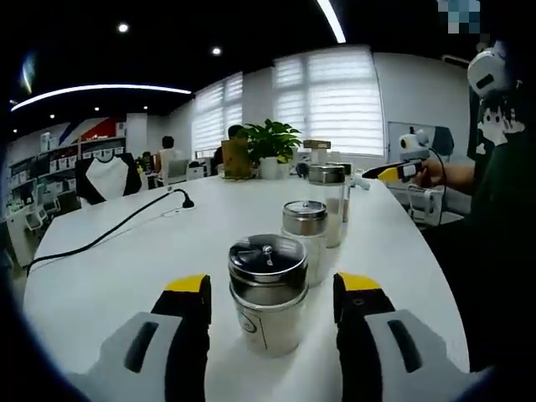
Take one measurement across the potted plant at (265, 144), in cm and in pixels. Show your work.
True size ≈ 28.8 cm
Edge pixels: (252, 162), (281, 123)
Apparent size = sqrt((281 - 252)^2 + (162 - 123)^2) = 49 px
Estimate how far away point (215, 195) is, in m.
0.637
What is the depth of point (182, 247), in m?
0.254
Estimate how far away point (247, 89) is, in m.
2.762
